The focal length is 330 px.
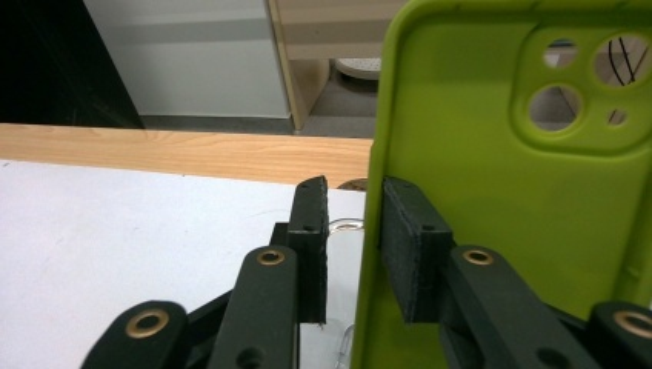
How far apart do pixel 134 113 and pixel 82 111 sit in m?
0.193

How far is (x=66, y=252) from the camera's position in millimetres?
227

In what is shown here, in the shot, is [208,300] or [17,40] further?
[17,40]

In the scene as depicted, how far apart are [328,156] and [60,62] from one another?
1.326 metres

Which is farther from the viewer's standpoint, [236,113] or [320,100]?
[320,100]

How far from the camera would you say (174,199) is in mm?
259

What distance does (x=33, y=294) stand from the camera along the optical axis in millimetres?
203

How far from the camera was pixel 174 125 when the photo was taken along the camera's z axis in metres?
1.623

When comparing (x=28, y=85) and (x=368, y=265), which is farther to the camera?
(x=28, y=85)

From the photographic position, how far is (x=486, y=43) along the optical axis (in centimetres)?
9.9

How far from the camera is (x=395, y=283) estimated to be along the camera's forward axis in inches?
3.30

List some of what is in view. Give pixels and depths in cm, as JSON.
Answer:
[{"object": "lime-green phone case", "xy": [508, 191], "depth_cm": 10.6}]

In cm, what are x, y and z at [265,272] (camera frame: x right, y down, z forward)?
(-1.2, 1.7, 6.6)

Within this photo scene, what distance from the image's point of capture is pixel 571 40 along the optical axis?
0.095 metres

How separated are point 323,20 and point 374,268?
124.8cm

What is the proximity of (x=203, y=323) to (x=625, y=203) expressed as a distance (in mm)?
119

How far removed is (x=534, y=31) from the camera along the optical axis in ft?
0.315

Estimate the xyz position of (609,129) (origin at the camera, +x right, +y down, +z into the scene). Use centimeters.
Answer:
(8.3, -1.6, 9.7)
